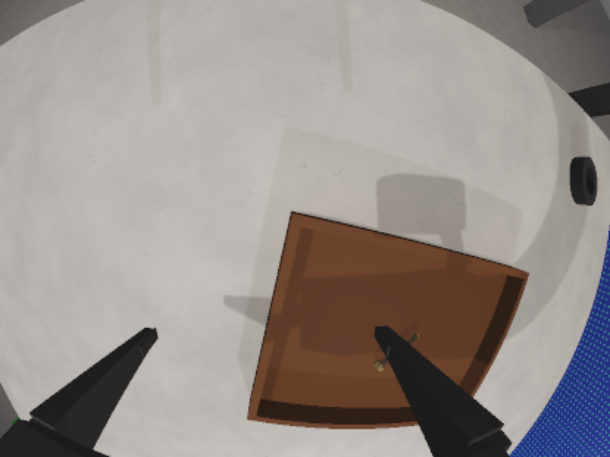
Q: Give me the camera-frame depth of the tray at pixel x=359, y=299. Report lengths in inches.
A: about 6 inches
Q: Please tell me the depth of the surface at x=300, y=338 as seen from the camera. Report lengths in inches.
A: about 6 inches
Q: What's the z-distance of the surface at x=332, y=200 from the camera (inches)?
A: about 6 inches
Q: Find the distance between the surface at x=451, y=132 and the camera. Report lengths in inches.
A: about 6 inches
